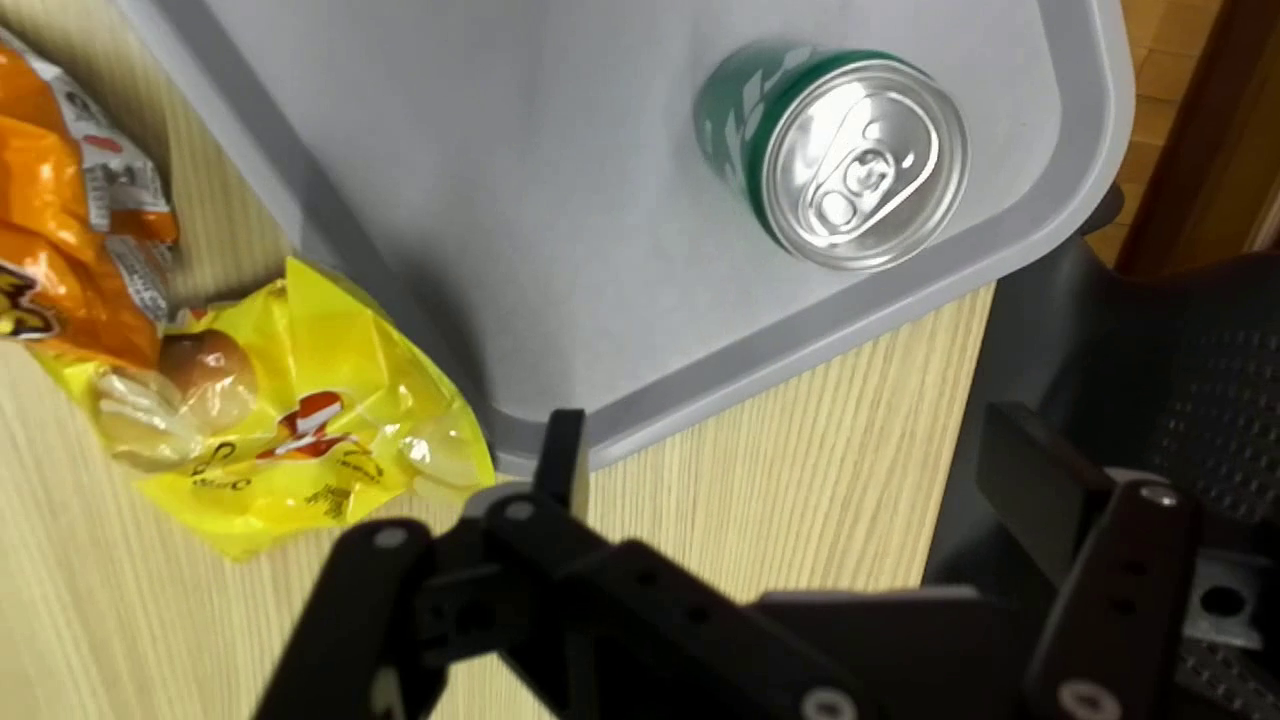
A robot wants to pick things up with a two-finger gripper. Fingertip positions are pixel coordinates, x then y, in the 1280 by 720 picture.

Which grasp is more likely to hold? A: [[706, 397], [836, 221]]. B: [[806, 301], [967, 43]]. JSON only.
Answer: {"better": "B", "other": "finger_hits_object"}

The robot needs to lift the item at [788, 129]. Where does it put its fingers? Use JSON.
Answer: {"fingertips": [[761, 266], [899, 20]]}

